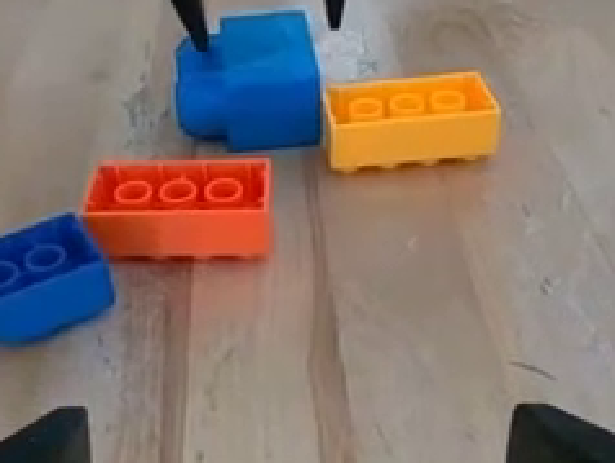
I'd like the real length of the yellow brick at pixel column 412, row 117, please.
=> Approximately 6.5 cm
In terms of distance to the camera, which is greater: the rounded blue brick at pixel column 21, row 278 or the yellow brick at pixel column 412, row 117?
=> The yellow brick
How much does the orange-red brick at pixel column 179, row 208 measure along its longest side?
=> Approximately 6.5 cm
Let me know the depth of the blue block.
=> Approximately 33.1 cm
